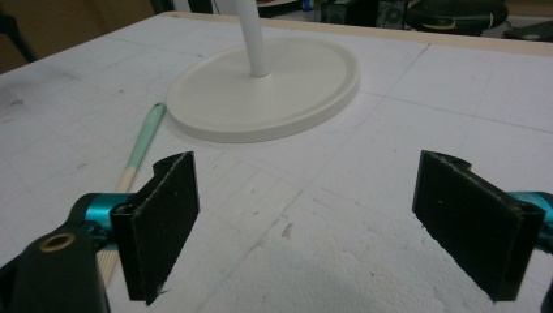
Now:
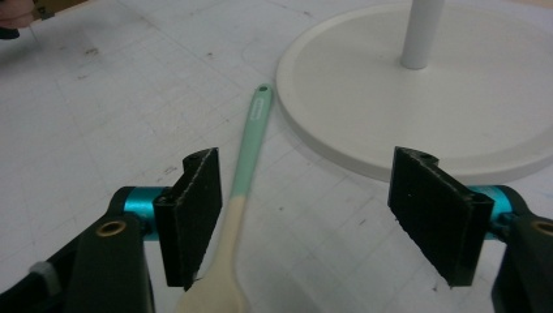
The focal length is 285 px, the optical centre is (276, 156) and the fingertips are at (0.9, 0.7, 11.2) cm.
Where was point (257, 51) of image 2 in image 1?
[159, 84]
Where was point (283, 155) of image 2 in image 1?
[168, 142]
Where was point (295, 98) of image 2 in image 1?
[177, 105]
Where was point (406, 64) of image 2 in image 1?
[254, 74]
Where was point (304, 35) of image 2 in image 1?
[191, 68]
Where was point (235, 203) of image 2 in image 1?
[127, 172]
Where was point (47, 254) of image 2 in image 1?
out of view
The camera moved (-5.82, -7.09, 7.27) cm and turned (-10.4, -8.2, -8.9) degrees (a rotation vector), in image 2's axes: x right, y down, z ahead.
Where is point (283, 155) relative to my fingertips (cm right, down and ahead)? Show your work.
Same point in image 1: (168, 142)
Lens distortion: small
Without the rotation = (168, 142) rotated by (10.4, 8.2, 8.9) degrees = (217, 77)
Shift in y = 77 − 155 = -78 px
Pixels from centre = 77 − 156 = -79 px
Depth = (focal length × move down − pixels from centre × move ahead) ÷ shift = (285 × (-7.09) − (-79) × 7.27) ÷ (-78) = (-2020.65 − (-574.33)) ÷ (-78) = -1446.32 ÷ (-78) = 18.5 cm
Right of the camera = (x − centre x) × depth ÷ focal length = (283 − 276) × 18.5 ÷ 285 = 0.5 cm
Down from the camera = (y − centre y) × depth ÷ focal length = (155 − 156) × 18.5 ÷ 285 = -0.1 cm
Offset = (right, down, depth) − fingertips = (0.5, -0.1, 18.5) − (0.9, 0.7, 11.2) = (-0.4, -0.8, 7.3) cm
If I closed now, would that point be between the fingertips? no
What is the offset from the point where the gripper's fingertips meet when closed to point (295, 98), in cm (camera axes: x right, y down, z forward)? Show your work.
Same point in image 1: (177, 105)
Lens distortion: small
Without the rotation = (177, 105) rotated by (10.4, 8.2, 8.9) degrees = (230, 40)
Shift in x = 230 − 295 = -65 px
Pixels from centre = 230 − 276 = -46 px
Depth = (focal length × move right − pixels from centre × move ahead) ÷ shift = (285 × (-5.82) − (-46) × 7.27) ÷ (-65) = (-1658.7 − (-334.42)) ÷ (-65) = -1324.28 ÷ (-65) = 20.4 cm
Right of the camera = (x − centre x) × depth ÷ focal length = (295 − 276) × 20.4 ÷ 285 = 1.4 cm
Down from the camera = (y − centre y) × depth ÷ focal length = (98 − 156) × 20.4 ÷ 285 = -4.2 cm
Offset = (right, down, depth) − fingertips = (1.4, -4.2, 20.4) − (0.9, 0.7, 11.2) = (0.5, -4.9, 9.2) cm
If I closed now, would that point be between the fingertips? no
